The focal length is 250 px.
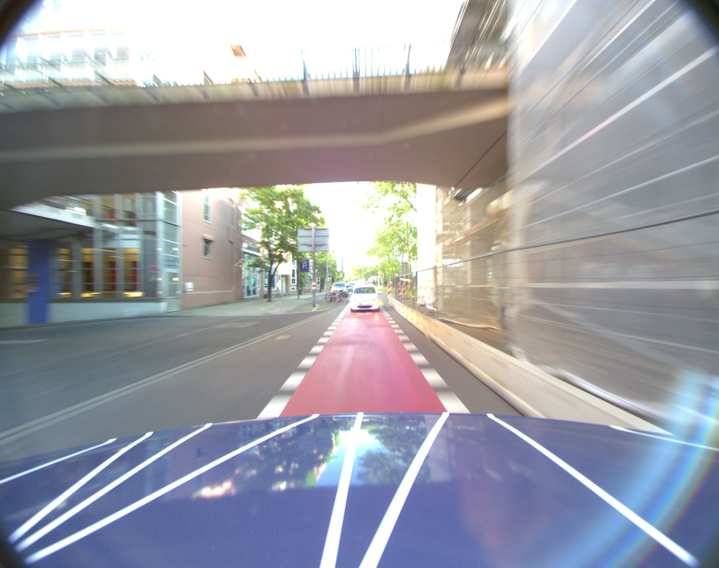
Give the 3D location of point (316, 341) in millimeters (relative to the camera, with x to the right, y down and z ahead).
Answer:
(-1338, 1627, 7555)

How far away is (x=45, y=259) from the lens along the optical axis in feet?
44.9

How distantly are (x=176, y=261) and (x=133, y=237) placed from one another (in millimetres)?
3085

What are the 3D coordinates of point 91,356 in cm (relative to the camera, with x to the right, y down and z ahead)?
(-673, 175, 631)

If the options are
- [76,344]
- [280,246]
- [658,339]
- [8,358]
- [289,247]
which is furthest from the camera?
[289,247]

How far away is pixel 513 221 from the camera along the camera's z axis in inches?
183

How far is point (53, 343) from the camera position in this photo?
26.0 ft

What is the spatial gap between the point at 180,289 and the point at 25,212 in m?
6.46

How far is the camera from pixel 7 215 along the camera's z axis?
34.0ft

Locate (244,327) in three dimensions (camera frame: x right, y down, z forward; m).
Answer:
(-4.89, 1.69, 10.58)

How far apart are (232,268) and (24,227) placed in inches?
423

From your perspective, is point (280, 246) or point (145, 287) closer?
point (145, 287)

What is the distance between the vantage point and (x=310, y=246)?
57.7 feet

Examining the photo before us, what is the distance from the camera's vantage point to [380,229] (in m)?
37.9

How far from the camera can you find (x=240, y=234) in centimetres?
2225

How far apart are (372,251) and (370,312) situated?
4903 cm

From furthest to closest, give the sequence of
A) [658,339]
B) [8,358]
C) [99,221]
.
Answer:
[99,221], [8,358], [658,339]

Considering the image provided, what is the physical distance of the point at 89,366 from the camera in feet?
18.3

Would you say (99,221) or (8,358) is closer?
(8,358)

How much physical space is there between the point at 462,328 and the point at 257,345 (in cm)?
660

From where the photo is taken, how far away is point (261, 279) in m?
26.8

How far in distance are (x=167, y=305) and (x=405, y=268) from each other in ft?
80.0

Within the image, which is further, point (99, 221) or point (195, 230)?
point (195, 230)
